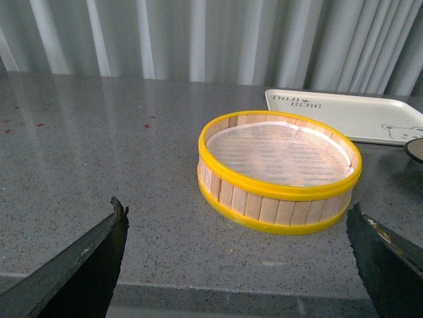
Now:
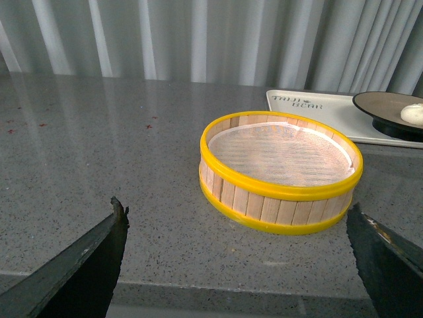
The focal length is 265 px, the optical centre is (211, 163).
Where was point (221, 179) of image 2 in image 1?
[220, 179]
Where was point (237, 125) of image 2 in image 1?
[236, 125]
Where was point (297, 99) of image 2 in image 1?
[296, 98]
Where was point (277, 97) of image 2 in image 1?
[276, 96]
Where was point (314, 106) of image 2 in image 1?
[313, 105]
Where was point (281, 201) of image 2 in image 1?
[279, 201]
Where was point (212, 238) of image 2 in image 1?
[210, 238]
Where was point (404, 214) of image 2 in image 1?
[403, 213]
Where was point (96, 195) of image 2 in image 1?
[94, 195]
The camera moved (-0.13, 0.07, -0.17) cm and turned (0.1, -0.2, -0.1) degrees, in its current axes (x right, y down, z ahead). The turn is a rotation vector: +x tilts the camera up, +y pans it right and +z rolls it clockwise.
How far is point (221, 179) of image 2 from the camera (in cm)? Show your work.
In image 1: (220, 179)
Lens distortion: small
Without the rotation = (220, 179) rotated by (-0.1, 0.2, 0.1) degrees = (221, 179)
Parallax in x = 221 - 221 = 0 px, too small to triangulate
Depth by eye ~ 30.5 cm
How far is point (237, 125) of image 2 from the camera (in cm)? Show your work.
In image 1: (236, 125)
Lens distortion: small
Without the rotation = (236, 125) rotated by (-0.1, 0.2, 0.1) degrees = (237, 126)
Parallax in y = 126 - 125 = 1 px, too small to triangulate
Depth by eye ~ 44.3 cm
